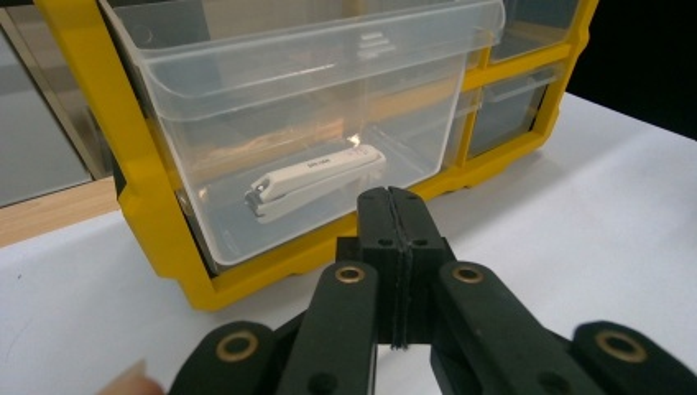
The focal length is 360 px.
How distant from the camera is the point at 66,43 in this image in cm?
12.8

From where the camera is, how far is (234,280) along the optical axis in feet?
0.795

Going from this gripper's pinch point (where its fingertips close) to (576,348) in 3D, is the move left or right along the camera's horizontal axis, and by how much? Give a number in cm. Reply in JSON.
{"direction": "right", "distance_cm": 2.7}

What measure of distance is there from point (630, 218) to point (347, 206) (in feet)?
1.021

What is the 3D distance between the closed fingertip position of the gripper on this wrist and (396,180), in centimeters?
5.7

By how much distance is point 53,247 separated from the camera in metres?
0.299

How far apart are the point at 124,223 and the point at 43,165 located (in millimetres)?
1192

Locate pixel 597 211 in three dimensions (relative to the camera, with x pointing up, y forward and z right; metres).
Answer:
(-0.013, 0.332, 0.233)

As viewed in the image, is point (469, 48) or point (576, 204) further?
point (576, 204)

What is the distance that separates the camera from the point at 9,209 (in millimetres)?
368

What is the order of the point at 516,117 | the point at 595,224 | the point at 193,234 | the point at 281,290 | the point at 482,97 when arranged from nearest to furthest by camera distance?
the point at 193,234 → the point at 281,290 → the point at 482,97 → the point at 595,224 → the point at 516,117

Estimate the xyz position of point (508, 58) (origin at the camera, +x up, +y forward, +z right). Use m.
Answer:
(0.116, 0.295, 0.132)

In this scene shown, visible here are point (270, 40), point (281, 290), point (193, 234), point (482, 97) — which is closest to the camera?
point (270, 40)

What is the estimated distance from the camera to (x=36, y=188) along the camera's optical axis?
1197 millimetres

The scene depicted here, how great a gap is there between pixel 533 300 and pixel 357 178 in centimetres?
19.0

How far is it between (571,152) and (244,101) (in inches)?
16.80

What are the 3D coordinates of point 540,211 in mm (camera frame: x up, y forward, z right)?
(-13, 333, 179)

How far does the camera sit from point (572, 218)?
0.326 meters

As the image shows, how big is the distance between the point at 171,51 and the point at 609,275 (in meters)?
0.327

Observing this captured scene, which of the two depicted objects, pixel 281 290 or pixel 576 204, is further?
pixel 576 204

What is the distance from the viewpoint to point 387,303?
85 mm

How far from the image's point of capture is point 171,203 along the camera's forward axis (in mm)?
181

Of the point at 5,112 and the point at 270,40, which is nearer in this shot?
the point at 270,40

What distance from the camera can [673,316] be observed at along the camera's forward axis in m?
0.249

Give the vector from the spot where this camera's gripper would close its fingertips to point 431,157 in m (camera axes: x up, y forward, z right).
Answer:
(0.027, 0.055, 0.029)

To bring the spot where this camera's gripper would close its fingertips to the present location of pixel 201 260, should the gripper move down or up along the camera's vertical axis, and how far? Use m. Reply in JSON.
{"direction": "down", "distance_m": 0.031}

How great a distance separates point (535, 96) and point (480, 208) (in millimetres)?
133
